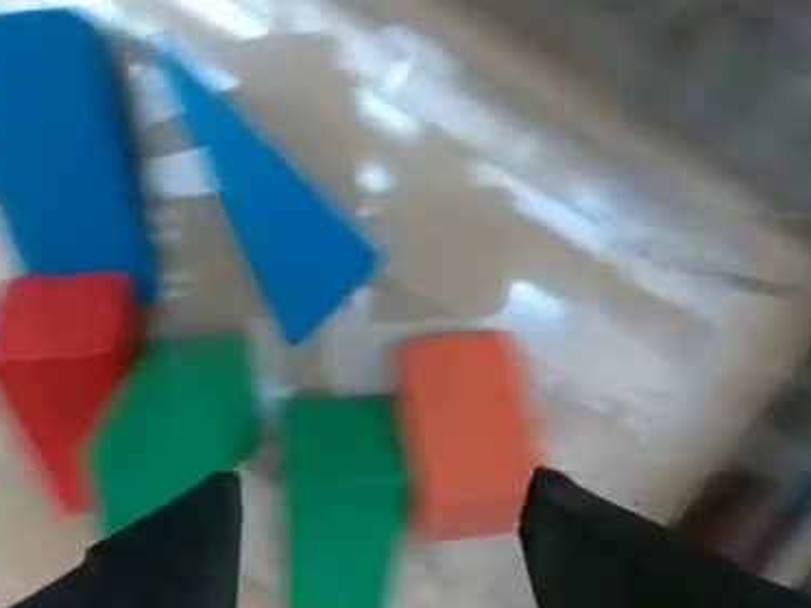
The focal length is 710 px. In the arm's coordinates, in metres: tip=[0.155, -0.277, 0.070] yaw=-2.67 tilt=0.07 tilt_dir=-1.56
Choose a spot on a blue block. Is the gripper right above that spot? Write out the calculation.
Blue block: at (27, 66)
Spot straight below the gripper: (353, 359)
Offset right in the image ≈ -0.067 m
Offset up in the image ≈ 0.067 m
Image right, in the arm's axes = (cos(yaw), sin(yaw)) = (cos(-2.67), sin(-2.67)) = (-0.891, -0.454)
Image up, in the arm's axes = (-sin(yaw), cos(yaw)) = (0.454, -0.891)
Move = offset right × image right + offset up × image up = -0.067 × (-0.891, -0.454) + 0.067 × (0.454, -0.891) = (0.090, -0.029) m
New position = tip + move = (0.155, -0.277) + (0.090, -0.029) = (0.245, -0.306) m
Distance to move = √(0.090² + (-0.029)²) = 0.095 m
Lined up (within 0.02 m)? 0.095 ≥ 0.02, so no
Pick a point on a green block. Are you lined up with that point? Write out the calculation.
Green block: at (343, 452)
Spot straight below the gripper: (353, 359)
Offset right in the image ≈ -0.004 m
Offset up in the image ≈ -0.017 m
Image right, in the arm's axes = (cos(yaw), sin(yaw)) = (cos(-2.67), sin(-2.67)) = (-0.891, -0.454)
Image up, in the arm's axes = (-sin(yaw), cos(yaw)) = (0.454, -0.891)
Move = offset right × image right + offset up × image up = -0.004 × (-0.891, -0.454) + (-0.017) × (0.454, -0.891) = (-0.004, 0.017) m
New position = tip + move = (0.155, -0.277) + (-0.004, 0.017) = (0.151, -0.260) m
Distance to move = √((-0.004)² + 0.017²) = 0.017 m
Lined up (within 0.02 m)? 0.017 < 0.02, so yes
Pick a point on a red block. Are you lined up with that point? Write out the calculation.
Red block: at (62, 343)
Spot straight below the gripper: (353, 359)
Offset right in the image ≈ -0.066 m
Offset up in the image ≈ 0.012 m
Image right, in the arm's axes = (cos(yaw), sin(yaw)) = (cos(-2.67), sin(-2.67)) = (-0.891, -0.454)
Image up, in the arm's axes = (-sin(yaw), cos(yaw)) = (0.454, -0.891)
Move = offset right × image right + offset up × image up = -0.066 × (-0.891, -0.454) + 0.012 × (0.454, -0.891) = (0.064, 0.019) m
New position = tip + move = (0.155, -0.277) + (0.064, 0.019) = (0.219, -0.258) m
Distance to move = √(0.064² + 0.019²) = 0.067 m
Lined up (within 0.02 m)? 0.067 ≥ 0.02, so no
